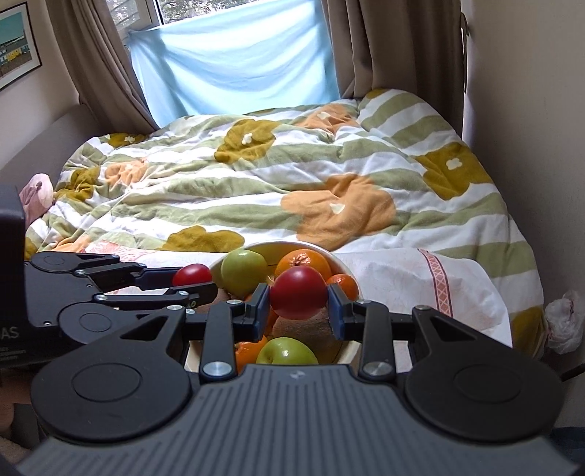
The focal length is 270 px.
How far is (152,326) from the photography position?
0.079 m

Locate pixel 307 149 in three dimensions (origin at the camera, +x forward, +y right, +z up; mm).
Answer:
(788, 35, 222)

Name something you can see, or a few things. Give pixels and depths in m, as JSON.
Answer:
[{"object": "larger red fruit", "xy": [298, 292], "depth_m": 0.131}]

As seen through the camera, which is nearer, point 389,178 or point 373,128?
point 389,178

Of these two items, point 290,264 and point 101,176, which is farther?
point 101,176

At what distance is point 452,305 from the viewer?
25.4cm

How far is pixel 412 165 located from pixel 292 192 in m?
0.343

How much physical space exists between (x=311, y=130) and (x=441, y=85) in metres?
0.710

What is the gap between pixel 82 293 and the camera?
0.409 ft

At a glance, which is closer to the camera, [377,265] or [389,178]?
[377,265]

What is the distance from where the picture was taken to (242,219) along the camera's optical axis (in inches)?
27.06

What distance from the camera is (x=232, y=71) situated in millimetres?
1282

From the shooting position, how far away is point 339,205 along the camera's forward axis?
662 millimetres

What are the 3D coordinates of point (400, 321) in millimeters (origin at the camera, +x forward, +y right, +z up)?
(88, 37, -34)

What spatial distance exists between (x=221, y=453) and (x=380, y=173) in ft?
2.356

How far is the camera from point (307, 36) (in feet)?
3.689

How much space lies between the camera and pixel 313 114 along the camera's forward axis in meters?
1.044

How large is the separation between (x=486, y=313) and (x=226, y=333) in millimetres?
275
